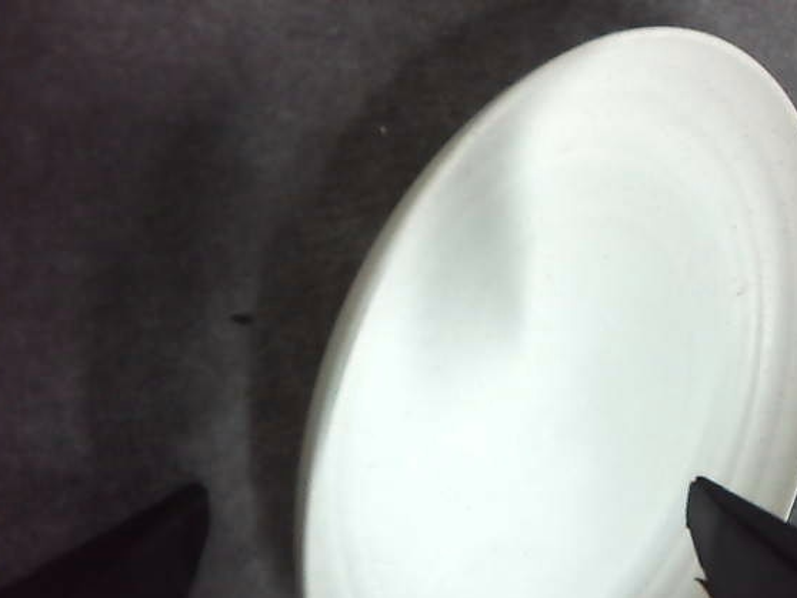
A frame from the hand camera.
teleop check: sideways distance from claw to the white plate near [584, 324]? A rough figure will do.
Roughly 4 centimeters to the right.
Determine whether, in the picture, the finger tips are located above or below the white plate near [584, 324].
In the picture, the finger tips are below the white plate near [584, 324].
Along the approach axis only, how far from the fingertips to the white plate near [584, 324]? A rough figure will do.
7 centimeters.
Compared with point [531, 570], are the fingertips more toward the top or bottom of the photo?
The fingertips are nearer the top of the photo than point [531, 570].
